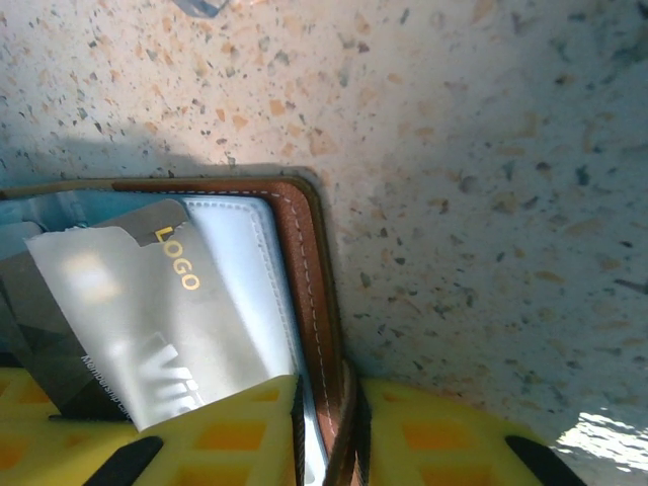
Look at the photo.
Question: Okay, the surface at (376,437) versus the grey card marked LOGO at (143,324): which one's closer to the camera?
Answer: The surface at (376,437).

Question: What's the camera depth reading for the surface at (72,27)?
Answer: Around 8.5cm.

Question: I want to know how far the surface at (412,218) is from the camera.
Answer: Around 6.6cm.

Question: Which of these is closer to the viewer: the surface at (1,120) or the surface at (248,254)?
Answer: The surface at (248,254).

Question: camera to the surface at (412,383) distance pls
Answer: Around 8.3cm.

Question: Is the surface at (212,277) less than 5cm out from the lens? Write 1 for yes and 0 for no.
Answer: 0

